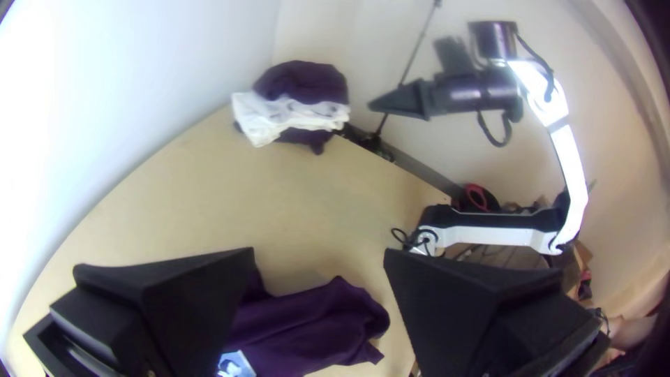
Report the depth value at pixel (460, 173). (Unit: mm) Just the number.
1894
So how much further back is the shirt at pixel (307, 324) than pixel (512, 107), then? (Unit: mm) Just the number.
104
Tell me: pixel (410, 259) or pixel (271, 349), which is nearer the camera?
pixel (410, 259)
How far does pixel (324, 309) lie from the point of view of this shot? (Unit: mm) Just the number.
350
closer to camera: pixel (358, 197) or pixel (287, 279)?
pixel (287, 279)
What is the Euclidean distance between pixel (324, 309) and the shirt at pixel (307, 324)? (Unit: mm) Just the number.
40
